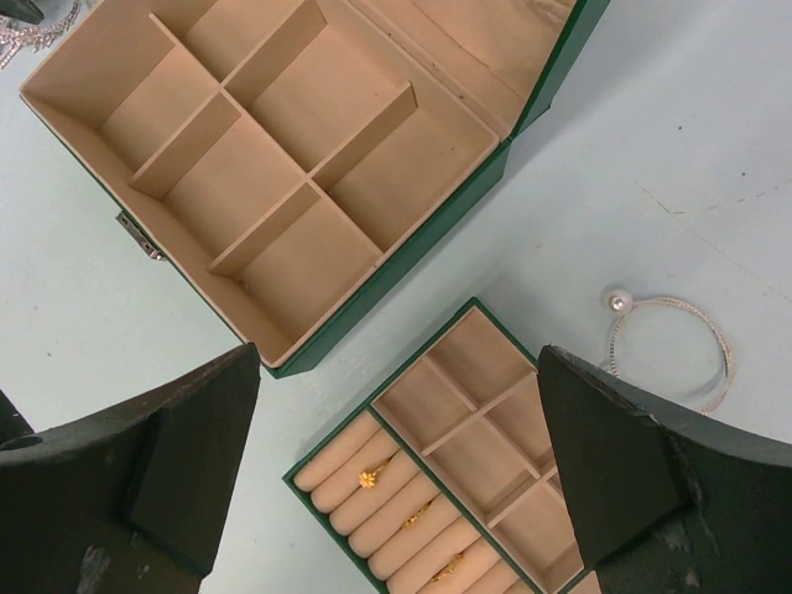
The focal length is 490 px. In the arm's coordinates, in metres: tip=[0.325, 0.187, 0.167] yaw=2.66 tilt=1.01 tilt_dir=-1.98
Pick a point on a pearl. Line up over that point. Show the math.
Pearl: pixel (620, 302)
Where the gripper would land: (427, 355)
Offset right in the image ≈ 0.113 m
Offset up in the image ≈ 0.031 m
Image right, in the arm's axes = (cos(yaw), sin(yaw)) = (cos(2.66), sin(2.66)) = (-0.886, 0.463)
Image up, in the arm's axes = (-sin(yaw), cos(yaw)) = (-0.463, -0.886)
Move = offset right * image right + offset up * image up = 0.113 * (-0.886, 0.463) + 0.031 * (-0.463, -0.886) = (-0.114, 0.025) m
Goal = tip + move = (0.325, 0.187) + (-0.114, 0.025) = (0.211, 0.212) m
Length of the move = sqrt((-0.114)^2 + 0.025^2) = 0.117 m
Lined up already (within 0.02 m)? 0.117 >= 0.02, so no
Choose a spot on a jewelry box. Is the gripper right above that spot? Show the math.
Jewelry box: pixel (436, 485)
Where the gripper would land: (427, 355)
Offset right in the image ≈ 0.004 m
Offset up in the image ≈ -0.073 m
Image right, in the arm's axes = (cos(yaw), sin(yaw)) = (cos(2.66), sin(2.66)) = (-0.886, 0.463)
Image up, in the arm's axes = (-sin(yaw), cos(yaw)) = (-0.463, -0.886)
Move = offset right * image right + offset up * image up = 0.004 * (-0.886, 0.463) + (-0.073) * (-0.463, -0.886) = (0.030, 0.067) m
Goal = tip + move = (0.325, 0.187) + (0.030, 0.067) = (0.355, 0.254) m
Length of the move = sqrt(0.030^2 + 0.067^2) = 0.073 m
Lined up (within 0.02 m)? 0.073 >= 0.02, so no
